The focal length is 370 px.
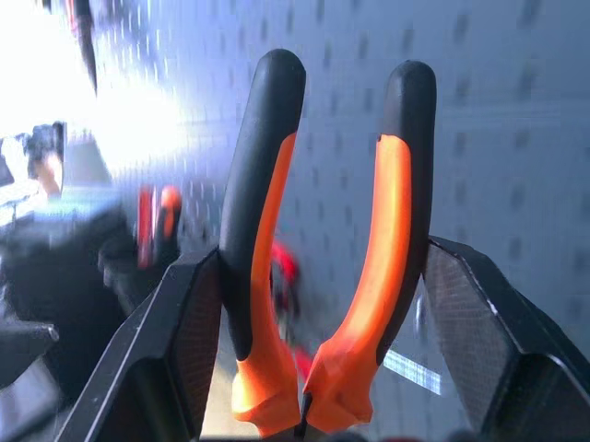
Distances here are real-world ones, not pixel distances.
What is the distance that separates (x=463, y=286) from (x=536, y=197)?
0.10 meters

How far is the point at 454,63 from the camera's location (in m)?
0.16

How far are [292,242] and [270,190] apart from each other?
0.20 meters

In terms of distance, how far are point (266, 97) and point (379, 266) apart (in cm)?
5.1

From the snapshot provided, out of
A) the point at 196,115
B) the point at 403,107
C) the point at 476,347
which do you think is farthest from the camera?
the point at 196,115

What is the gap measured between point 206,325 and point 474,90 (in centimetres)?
14.5

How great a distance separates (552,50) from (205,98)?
0.821ft

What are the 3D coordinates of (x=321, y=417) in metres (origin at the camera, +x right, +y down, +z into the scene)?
(0.008, 0.051, 0.093)

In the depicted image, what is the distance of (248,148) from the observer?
0.287 ft

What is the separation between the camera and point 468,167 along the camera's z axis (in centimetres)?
16.7

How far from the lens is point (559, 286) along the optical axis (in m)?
0.16

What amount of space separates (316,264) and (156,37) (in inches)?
10.38

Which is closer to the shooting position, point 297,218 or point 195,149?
point 297,218

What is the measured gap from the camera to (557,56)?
0.431ft

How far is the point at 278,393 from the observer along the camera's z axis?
0.302 ft

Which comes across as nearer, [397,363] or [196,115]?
[397,363]

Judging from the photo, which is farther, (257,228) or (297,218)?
(297,218)

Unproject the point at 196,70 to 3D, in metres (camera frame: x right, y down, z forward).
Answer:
(-0.080, -0.128, 0.307)

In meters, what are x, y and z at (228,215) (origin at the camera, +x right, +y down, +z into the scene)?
(-0.015, -0.001, 0.088)

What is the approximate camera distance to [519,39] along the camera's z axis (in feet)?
0.45

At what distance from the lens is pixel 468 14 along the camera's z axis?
14.6 centimetres

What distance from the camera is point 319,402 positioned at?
9.2cm

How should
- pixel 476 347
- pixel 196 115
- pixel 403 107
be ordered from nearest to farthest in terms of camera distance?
1. pixel 476 347
2. pixel 403 107
3. pixel 196 115
